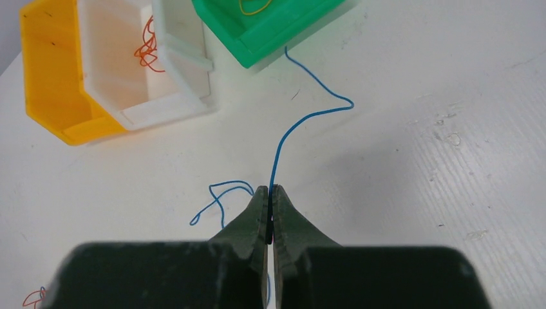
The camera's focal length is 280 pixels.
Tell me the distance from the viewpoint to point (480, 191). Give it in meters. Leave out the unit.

0.225

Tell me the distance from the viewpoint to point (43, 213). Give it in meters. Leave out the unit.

0.469

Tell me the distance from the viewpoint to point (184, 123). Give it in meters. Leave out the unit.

0.351

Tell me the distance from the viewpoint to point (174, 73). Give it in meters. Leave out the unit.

0.269

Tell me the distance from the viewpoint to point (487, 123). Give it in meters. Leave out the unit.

0.226

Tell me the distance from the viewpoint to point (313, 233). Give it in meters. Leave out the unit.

0.082

